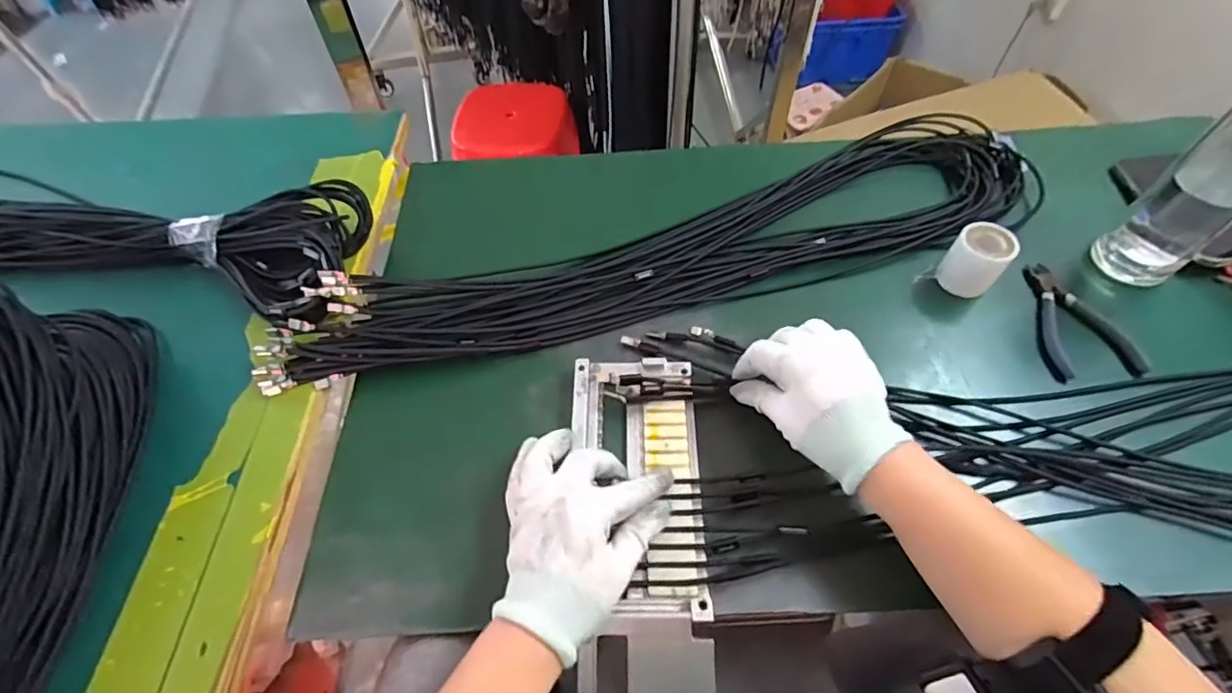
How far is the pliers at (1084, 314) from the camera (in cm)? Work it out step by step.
Edges: (1022, 269), (1146, 374)
Real size across the view ≈ 14.9 cm
Size in the image = √((1146 − 1022)² + (374 − 269)²) = 162 px
Focal length ≈ 530 px
Depth = focal length × real size ÷ size in the image = 530 × 14.9 ÷ 162 = 48.7 cm
